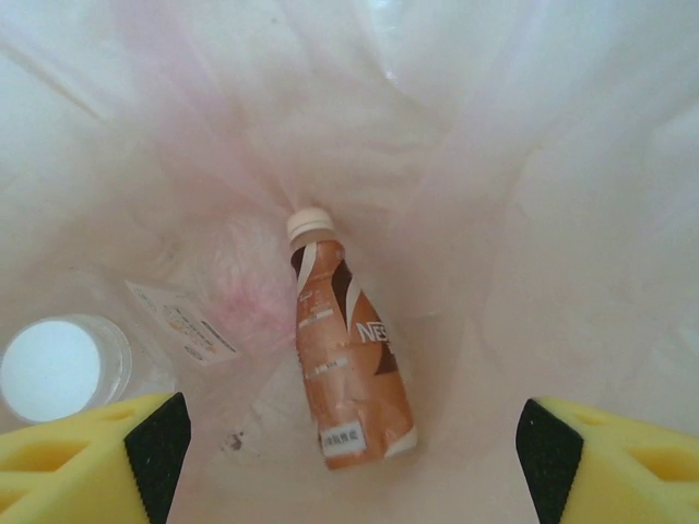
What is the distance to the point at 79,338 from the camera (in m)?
0.221

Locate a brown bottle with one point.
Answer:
[350,361]

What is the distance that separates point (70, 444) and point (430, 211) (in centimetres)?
28.8

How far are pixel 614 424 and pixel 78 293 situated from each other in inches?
13.76

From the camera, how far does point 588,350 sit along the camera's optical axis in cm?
29.1

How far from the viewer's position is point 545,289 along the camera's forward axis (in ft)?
0.976

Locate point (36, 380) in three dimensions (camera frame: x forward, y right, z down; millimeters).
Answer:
(213, -155, 59)

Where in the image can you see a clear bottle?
(55, 372)

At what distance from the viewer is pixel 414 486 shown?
0.316 meters

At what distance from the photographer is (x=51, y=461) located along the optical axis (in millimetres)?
72

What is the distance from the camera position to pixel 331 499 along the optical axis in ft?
1.028

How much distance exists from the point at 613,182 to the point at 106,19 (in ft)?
1.376

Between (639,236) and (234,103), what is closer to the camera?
(639,236)

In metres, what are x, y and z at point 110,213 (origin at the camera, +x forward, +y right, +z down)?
(0.333, -0.185, -0.038)

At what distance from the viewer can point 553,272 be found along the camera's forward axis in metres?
0.298

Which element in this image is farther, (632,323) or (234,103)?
(234,103)

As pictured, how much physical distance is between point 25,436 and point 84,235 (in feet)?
0.990

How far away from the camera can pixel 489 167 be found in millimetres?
315

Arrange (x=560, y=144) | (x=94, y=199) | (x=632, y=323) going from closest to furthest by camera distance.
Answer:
(x=632, y=323), (x=560, y=144), (x=94, y=199)
